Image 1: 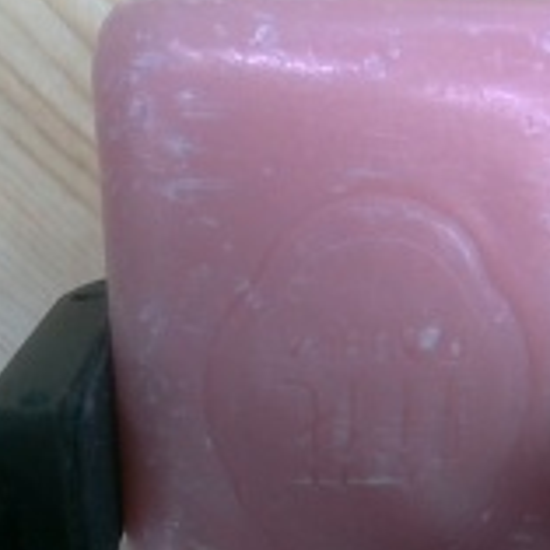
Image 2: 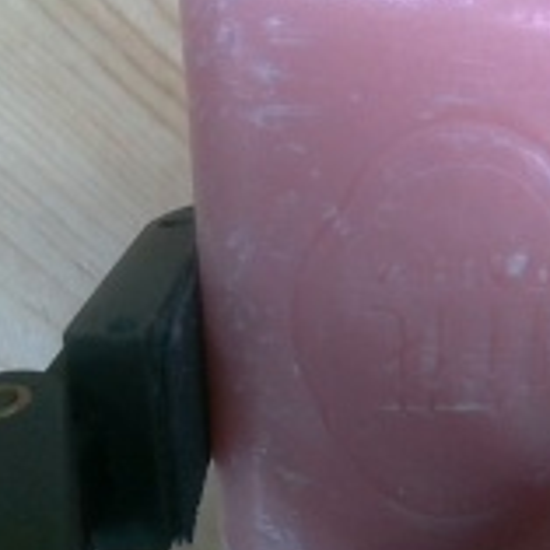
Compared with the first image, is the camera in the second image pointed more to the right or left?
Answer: left
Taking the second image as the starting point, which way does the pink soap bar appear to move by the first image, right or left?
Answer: left
